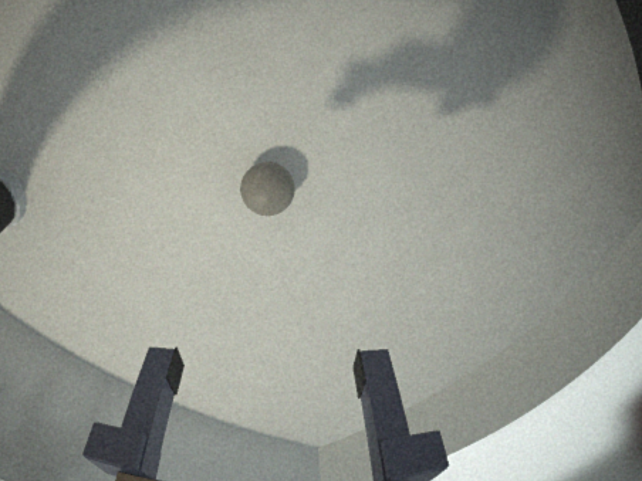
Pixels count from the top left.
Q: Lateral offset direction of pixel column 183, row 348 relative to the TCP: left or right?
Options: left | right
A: left
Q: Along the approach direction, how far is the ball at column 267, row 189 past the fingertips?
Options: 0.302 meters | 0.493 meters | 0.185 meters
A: 0.185 meters
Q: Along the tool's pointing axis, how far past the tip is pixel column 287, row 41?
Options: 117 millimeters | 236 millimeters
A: 236 millimeters
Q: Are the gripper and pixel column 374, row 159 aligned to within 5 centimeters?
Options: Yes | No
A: No
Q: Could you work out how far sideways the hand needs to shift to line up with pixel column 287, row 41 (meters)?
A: right: 0.010 meters
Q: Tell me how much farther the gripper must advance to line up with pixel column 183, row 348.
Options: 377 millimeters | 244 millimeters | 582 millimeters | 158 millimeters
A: 244 millimeters
